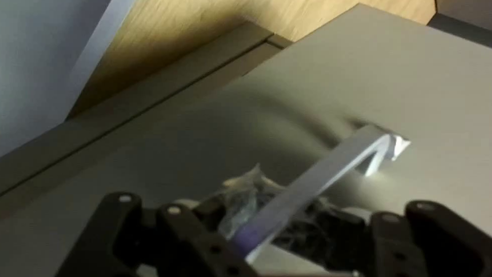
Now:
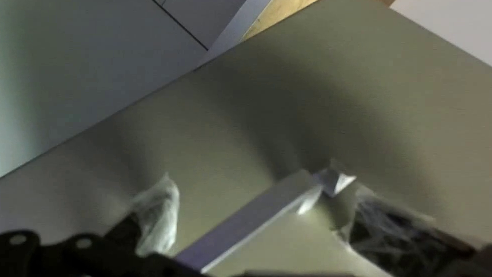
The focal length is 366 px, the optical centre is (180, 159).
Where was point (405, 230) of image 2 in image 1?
on the gripper
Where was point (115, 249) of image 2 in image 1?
on the gripper
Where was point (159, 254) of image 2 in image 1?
on the gripper
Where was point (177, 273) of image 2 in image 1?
on the gripper
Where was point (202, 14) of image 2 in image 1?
out of view
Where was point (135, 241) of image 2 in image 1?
on the gripper
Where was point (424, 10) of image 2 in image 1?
out of view
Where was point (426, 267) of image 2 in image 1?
on the gripper
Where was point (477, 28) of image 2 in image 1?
out of view
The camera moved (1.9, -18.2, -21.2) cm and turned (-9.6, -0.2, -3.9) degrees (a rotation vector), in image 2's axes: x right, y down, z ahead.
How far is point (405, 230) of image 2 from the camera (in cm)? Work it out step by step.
In image 1: it moves with the camera, so can't triangulate
Depth ≈ 11.3 cm
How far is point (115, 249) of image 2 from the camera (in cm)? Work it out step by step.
In image 1: it moves with the camera, so can't triangulate
Depth ≈ 9.9 cm
